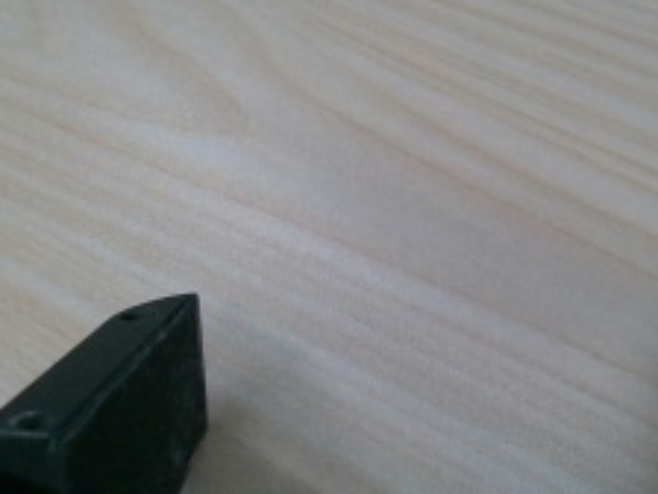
How far from the camera would you say the spot at pixel 77,266 is?
12.2 cm

In this picture, how far from the camera is the spot at pixel 7,445?
5.5 cm

For this image, determine the depth of the spot at pixel 348,192.
12.6 cm

Check whether the distance from the camera to the spot at pixel 333,404 exceeds 20 cm.
no

Would you say the spot at pixel 177,333 is behind the spot at pixel 348,274, depth-wise, from the camera's view?
no

From where this photo was taken, how far away is the spot at pixel 183,416?
8.1 cm

